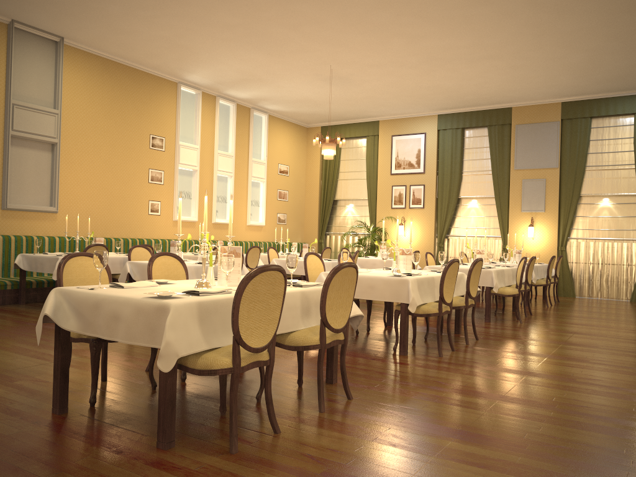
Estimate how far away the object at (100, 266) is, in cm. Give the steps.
Edges: (100, 250), (100, 288)
Real size ≈ 22.9 cm
Apparent size = 288 - 250 = 38 px
Focal length ≈ 550 px
Depth = focal length * real size / apparent size = 550 * 22.9 / 38 = 331.4 cm
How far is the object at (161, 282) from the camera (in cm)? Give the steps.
Edges: (147, 281), (178, 280)
Real size ≈ 21.5 cm
Apparent size = sqrt((178 - 147)^2 + (281 - 280)^2) = 31 px
Depth = focal length * real size / apparent size = 550 * 21.5 / 31 = 381.5 cm
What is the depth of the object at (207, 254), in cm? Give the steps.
Edges: (205, 231), (206, 287)
Real size ≈ 38.7 cm
Apparent size = sqrt((206 - 205)^2 + (287 - 231)^2) = 56 px
Depth = focal length * real size / apparent size = 550 * 38.7 / 56 = 380.1 cm
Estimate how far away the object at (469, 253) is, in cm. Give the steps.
Edges: (465, 243), (471, 264)
Real size ≈ 34.2 cm
Apparent size = sqrt((471 - 465)^2 + (264 - 243)^2) = 22 px
Depth = focal length * real size / apparent size = 550 * 34.2 / 22 = 855.0 cm
